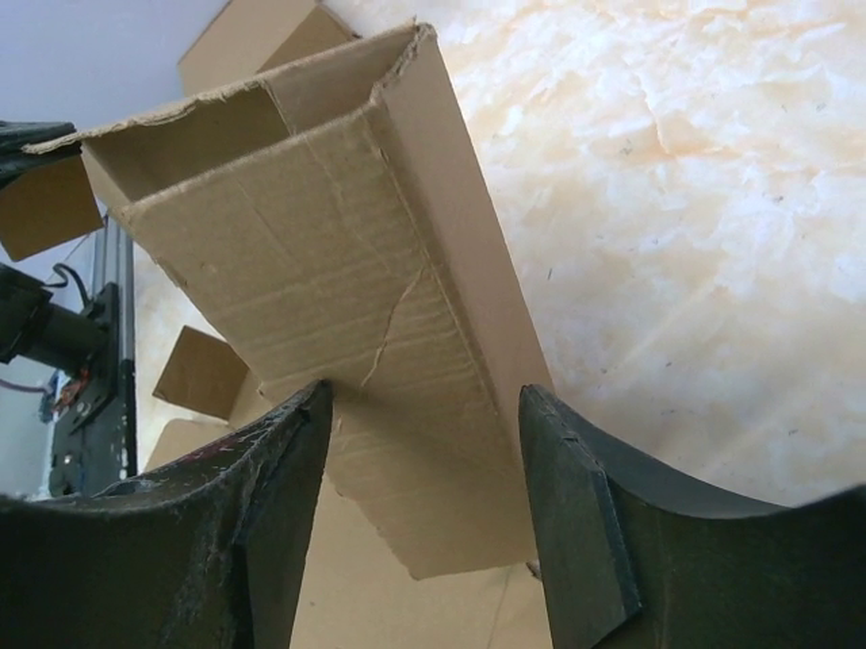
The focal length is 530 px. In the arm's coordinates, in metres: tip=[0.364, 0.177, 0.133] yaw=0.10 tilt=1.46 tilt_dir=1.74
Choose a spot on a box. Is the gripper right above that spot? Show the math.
Box: at (311, 196)
Spot straight below the gripper: (419, 400)
Gap right in the image ≈ 0.009 m (measured parallel to the ground, though from here the point appears left of the landing spot)
Gap up in the image ≈ 0.024 m
Image right, in the arm's axes = (cos(yaw), sin(yaw)) = (cos(0.10), sin(0.10)) = (0.995, 0.100)
Image up, in the arm's axes = (-sin(yaw), cos(yaw)) = (-0.100, 0.995)
Move = gap right × image right + gap up × image up = 0.009 × (0.995, 0.100) + 0.024 × (-0.100, 0.995) = (0.007, 0.025) m
Target = tip + move = (0.364, 0.177) + (0.007, 0.025) = (0.371, 0.202) m
Distance to move = √(0.007² + 0.025²) = 0.026 m
Lined up (within 0.02 m)? 0.026 ≥ 0.02, so no
